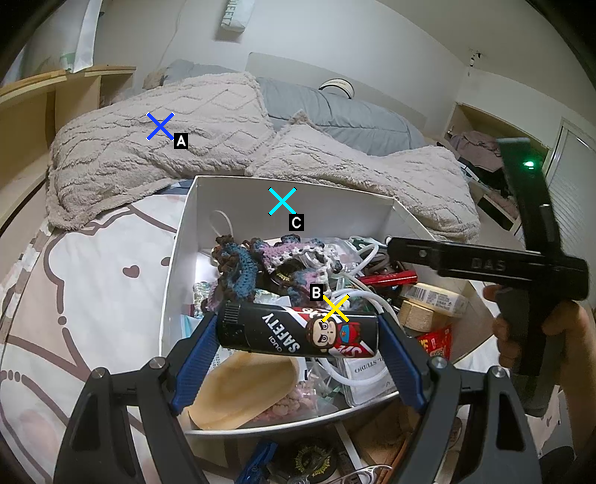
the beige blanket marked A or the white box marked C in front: the white box
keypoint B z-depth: 7 inches
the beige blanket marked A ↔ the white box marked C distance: 15 inches
